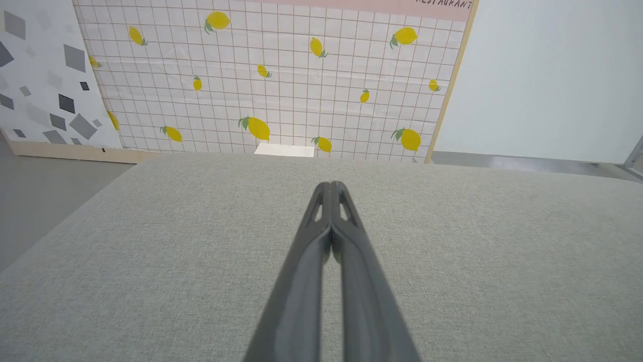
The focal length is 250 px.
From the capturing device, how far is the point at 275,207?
333 mm

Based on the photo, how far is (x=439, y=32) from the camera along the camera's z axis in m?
0.766

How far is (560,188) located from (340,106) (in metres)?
0.653

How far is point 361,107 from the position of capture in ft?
2.947

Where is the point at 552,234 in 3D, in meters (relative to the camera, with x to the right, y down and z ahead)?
(0.304, 0.081, 0.310)

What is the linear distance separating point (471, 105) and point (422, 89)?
13.61 inches

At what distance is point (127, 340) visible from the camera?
18.8cm

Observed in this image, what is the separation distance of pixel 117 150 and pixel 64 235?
936 mm

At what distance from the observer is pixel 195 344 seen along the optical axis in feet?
0.623

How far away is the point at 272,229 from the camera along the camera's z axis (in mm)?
297

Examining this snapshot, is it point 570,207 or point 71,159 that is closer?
point 570,207

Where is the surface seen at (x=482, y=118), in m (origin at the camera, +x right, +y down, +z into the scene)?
(0.714, -0.234, 1.071)

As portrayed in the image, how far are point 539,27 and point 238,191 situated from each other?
47.61 inches

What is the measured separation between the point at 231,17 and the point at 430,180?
758 millimetres

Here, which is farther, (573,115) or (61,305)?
(573,115)

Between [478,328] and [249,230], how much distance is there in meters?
0.248

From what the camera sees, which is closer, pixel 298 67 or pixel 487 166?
pixel 298 67

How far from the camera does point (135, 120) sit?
946 millimetres

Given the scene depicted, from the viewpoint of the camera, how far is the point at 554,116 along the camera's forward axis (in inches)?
41.48

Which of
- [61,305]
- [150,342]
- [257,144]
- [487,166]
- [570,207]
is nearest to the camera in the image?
[150,342]

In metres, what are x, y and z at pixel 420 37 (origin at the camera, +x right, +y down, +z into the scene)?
(0.318, -0.428, 0.776)

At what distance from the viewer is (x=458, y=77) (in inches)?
38.40

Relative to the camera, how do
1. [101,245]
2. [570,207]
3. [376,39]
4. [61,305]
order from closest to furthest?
[61,305], [101,245], [570,207], [376,39]
